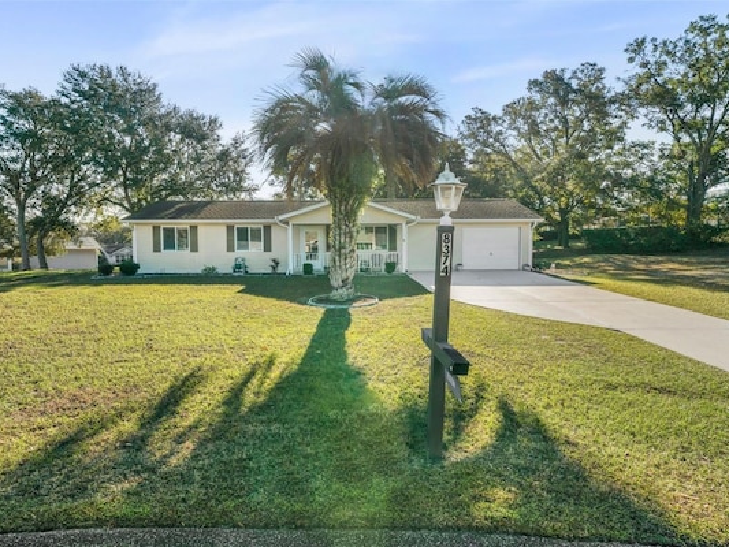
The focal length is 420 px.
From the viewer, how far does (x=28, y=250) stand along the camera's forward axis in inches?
960

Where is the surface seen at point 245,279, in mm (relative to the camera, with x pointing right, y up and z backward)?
(-4698, -242, -16429)

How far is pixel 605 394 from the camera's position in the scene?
472cm

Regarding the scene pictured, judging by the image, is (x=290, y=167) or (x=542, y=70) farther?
(x=542, y=70)

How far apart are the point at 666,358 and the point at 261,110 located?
9605 mm

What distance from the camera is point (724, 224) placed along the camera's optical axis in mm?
26618

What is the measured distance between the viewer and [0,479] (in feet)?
10.1

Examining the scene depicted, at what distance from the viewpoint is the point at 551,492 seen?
2954 mm

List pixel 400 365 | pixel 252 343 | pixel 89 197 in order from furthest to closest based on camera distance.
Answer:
pixel 89 197, pixel 252 343, pixel 400 365

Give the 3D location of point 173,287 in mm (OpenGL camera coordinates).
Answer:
(-6481, -485, -14082)

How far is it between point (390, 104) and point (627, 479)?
9.11 meters

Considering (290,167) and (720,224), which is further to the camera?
(720,224)

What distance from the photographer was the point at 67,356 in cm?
623

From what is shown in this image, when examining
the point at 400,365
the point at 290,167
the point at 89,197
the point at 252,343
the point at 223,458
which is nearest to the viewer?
the point at 223,458

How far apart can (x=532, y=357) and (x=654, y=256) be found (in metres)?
24.4

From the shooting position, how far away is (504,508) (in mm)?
2775

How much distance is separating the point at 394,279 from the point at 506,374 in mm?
10455

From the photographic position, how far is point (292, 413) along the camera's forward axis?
4245 millimetres

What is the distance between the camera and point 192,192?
27.4 metres

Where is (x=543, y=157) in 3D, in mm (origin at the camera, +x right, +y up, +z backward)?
(13963, 9011, -32493)

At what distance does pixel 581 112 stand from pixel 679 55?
6009 mm

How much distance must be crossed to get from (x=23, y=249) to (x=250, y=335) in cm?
2399

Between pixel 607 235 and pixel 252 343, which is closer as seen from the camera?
pixel 252 343
